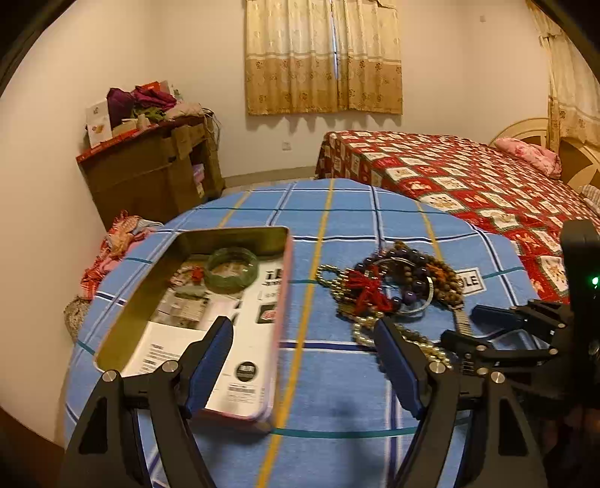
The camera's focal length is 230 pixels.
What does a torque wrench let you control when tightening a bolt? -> How much turning force is applied
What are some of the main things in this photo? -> Bed, curtains, table, open tin, bracelets, gripper
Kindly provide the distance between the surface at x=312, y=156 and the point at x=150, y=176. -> About 159.6 centimeters.
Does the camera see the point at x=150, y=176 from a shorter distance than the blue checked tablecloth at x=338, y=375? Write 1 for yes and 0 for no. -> 0
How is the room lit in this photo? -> The room is evenly and fairly brightly lit, with no very dark areas around the table.
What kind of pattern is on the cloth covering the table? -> Checked, with crossing lines
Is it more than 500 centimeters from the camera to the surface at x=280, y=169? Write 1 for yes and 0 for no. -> 0
